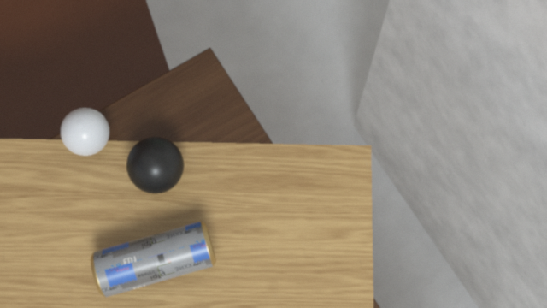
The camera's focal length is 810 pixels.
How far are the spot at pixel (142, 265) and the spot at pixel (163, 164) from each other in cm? 11
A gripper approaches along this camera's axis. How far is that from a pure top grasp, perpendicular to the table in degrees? 16
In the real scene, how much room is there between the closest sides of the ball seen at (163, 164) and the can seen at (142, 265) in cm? 5
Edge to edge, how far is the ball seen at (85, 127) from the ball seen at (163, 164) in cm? 3
